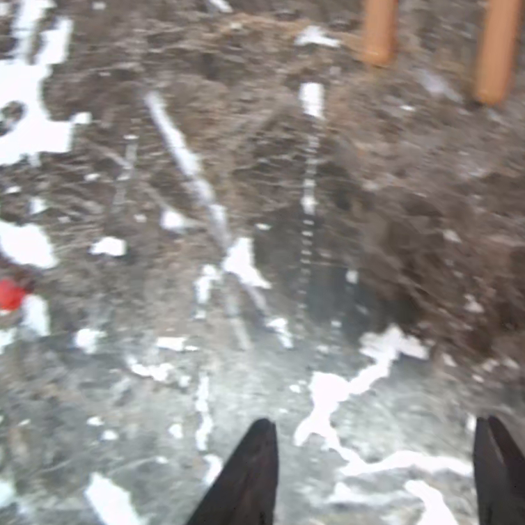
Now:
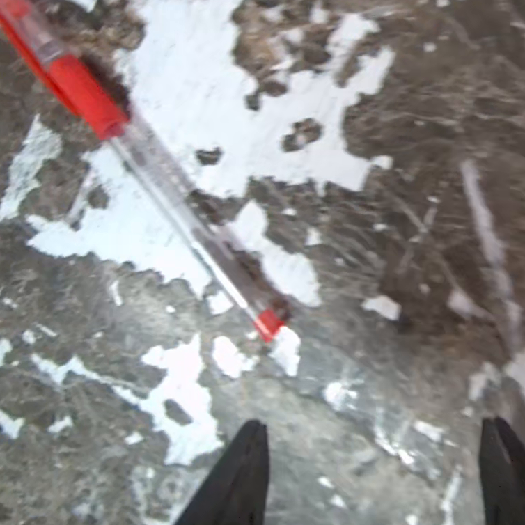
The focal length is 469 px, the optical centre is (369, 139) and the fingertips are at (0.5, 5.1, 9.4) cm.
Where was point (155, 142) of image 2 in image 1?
out of view
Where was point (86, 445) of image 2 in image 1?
out of view
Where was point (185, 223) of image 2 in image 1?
out of view
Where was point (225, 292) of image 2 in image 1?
out of view
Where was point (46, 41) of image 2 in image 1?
out of view
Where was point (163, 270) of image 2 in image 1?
out of view
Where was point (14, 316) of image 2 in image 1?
out of view
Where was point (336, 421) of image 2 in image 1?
[92, 363]
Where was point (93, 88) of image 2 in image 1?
out of view
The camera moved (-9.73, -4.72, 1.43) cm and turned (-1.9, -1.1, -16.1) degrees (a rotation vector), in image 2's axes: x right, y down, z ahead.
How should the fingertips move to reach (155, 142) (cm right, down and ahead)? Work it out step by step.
Same point in image 1: out of view, so can't triangulate
Depth ≈ 16.3 cm
Right of the camera = (x - centre x) * depth / focal length = (155 - 369) * 16.3 / 469 = -7.4 cm
Down from the camera = (y - centre y) * depth / focal length = (142 - 139) * 16.3 / 469 = 0.1 cm
Offset = (right, down, depth) - fingertips = (-7.4, 0.1, 16.3) - (0.5, 5.1, 9.4) = (-7.9, -5.0, 6.9) cm
Is that point where the fingertips would close? no
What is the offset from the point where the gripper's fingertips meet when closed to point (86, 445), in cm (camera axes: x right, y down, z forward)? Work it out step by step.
Same point in image 1: out of view, so can't triangulate
Depth ≈ 16.0 cm
Right of the camera ≈ -9.7 cm
Down from the camera ≈ 9.8 cm
Offset = (right, down, depth) - fingertips = (-9.7, 9.8, 16.0) - (0.5, 5.1, 9.4) = (-10.2, 4.7, 6.6) cm
Is that point where the fingertips would close? no
